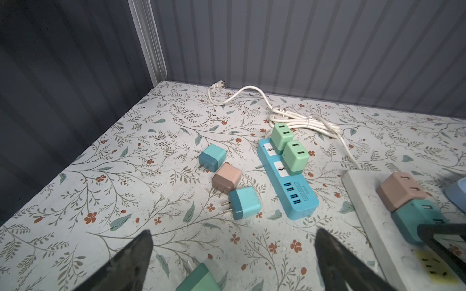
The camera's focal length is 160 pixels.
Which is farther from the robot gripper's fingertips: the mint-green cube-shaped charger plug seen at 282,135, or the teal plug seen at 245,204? The mint-green cube-shaped charger plug.
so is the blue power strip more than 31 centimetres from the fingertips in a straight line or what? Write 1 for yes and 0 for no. 0
